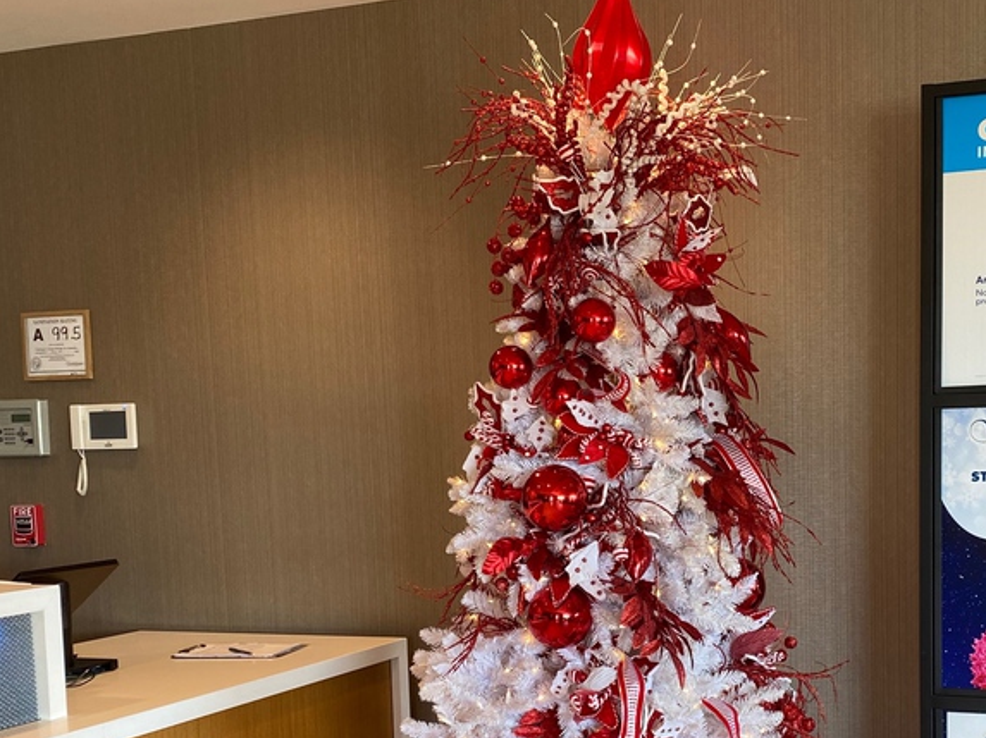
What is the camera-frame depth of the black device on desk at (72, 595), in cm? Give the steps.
Edges: (69, 564), (69, 685)
Real size across the line of sight ≈ 31.3 cm
Apparent size = 685 − 564 = 121 px
Focal length ≈ 1310 px
Distance from the camera = focal length × real size / apparent size = 1310 × 31.3 / 121 = 338.9 cm
